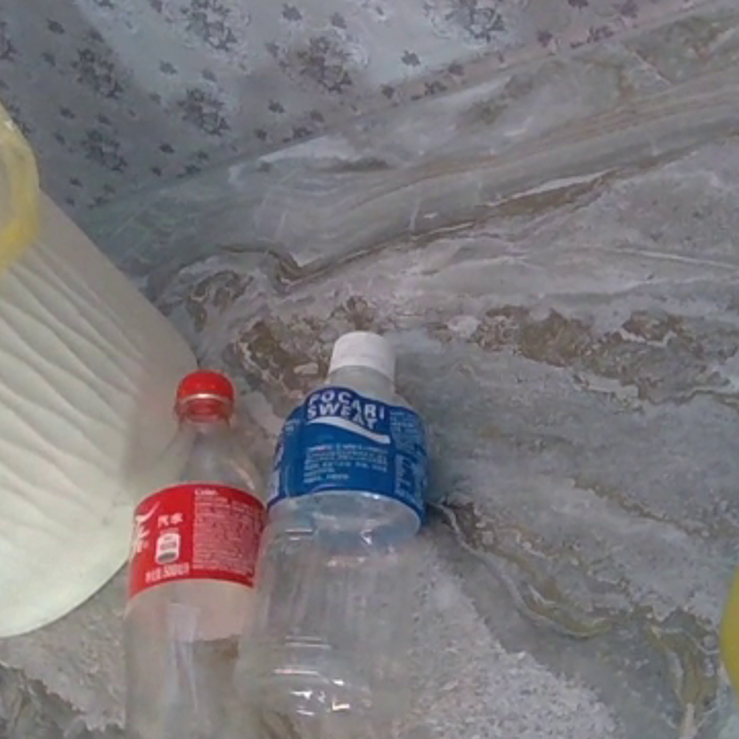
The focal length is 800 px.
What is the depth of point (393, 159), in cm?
51.9
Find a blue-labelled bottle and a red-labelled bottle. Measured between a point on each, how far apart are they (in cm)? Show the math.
Blue-labelled bottle: at (345, 473), depth ≈ 31.4 cm
Red-labelled bottle: at (191, 555), depth ≈ 33.2 cm
Gap across the image ≈ 7.4 cm
Depth gap = 33.2 - 31.4 = 1.8 cm
Total distance = √(gap across the image² + depth gap²) = √(7.4² + 1.8²) = 7.6 cm
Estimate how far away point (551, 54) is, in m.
0.495
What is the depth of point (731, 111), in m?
0.391
